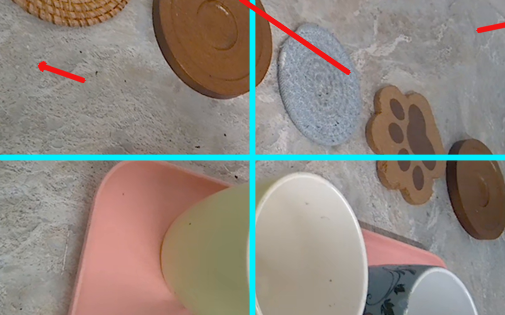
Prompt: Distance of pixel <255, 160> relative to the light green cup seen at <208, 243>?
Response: About 13.0 cm, straight-line.

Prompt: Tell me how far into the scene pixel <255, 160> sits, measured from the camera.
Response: Estimated at 34.7 cm.

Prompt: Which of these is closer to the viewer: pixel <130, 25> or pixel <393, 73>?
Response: Going with pixel <130, 25>.

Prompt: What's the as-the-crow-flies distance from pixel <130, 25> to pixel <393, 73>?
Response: Roughly 32.0 cm in a straight line.

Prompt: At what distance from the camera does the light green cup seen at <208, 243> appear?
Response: It's about 22.5 cm away.

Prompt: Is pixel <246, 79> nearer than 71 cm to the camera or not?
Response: yes

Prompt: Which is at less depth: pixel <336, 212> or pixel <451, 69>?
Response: Pixel <336, 212>.

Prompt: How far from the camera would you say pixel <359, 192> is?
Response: Roughly 42.4 cm from the viewpoint.

